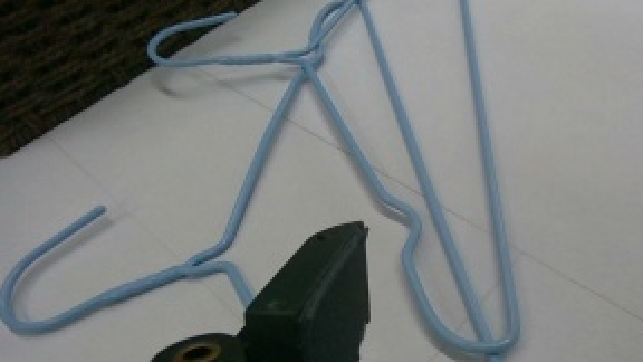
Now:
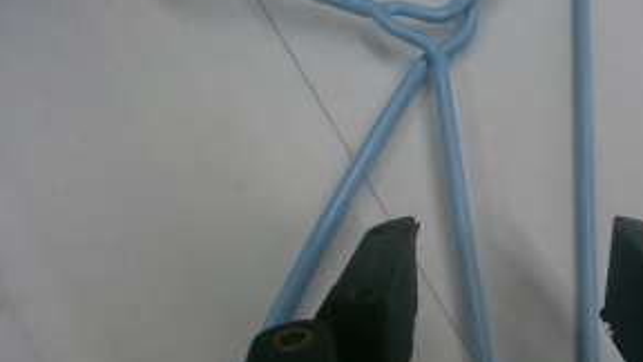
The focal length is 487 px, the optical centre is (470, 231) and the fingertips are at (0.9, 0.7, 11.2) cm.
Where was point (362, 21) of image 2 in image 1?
[271, 67]
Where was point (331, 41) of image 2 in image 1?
[259, 80]
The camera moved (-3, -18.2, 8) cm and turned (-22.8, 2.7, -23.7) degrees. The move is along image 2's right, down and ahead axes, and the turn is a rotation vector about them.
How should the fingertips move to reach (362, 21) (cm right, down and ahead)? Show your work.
In image 1: (271, 67)
Lens distortion: small
With the camera's turn undone = (271, 67) rotated by (22.8, -2.7, 23.7) degrees = (337, -306)
Parallax in y = -306 - 21 = -327 px
Pixels from centre = -306 - 231 = -537 px
Depth = (focal length * move down - pixels from centre * move ahead) / parallax = (487 * (-18.2) - (-537) * 8) / (-327) = (-8863.4 - (-4296)) / (-327) = -4567.4 / (-327) = 14.0 cm
Right of the camera = (x - centre x) * depth / focal length = (362 - 470) * 14.0 / 487 = -3.1 cm
Down from the camera = (y - centre y) * depth / focal length = (21 - 231) * 14.0 / 487 = -6.0 cm
Offset = (right, down, depth) - fingertips = (-3.1, -6.0, 14.0) - (0.9, 0.7, 11.2) = (-4.0, -6.7, 2.8) cm
Between the fingers? no
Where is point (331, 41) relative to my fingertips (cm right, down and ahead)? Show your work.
In image 1: (259, 80)
Lens distortion: small
With the camera's turn undone = (259, 80) rotated by (22.8, -2.7, 23.7) degrees = (317, -293)
Parallax in y = -293 - 41 = -334 px
Pixels from centre = -293 - 231 = -524 px
Depth = (focal length * move down - pixels from centre * move ahead) / parallax = (487 * (-18.2) - (-524) * 8) / (-334) = (-8863.4 - (-4192)) / (-334) = -4671.4 / (-334) = 14.0 cm
Right of the camera = (x - centre x) * depth / focal length = (331 - 470) * 14.0 / 487 = -4.0 cm
Down from the camera = (y - centre y) * depth / focal length = (41 - 231) * 14.0 / 487 = -5.5 cm
Offset = (right, down, depth) - fingertips = (-4.0, -5.5, 14.0) - (0.9, 0.7, 11.2) = (-4.9, -6.2, 2.8) cm
Between the fingers? no
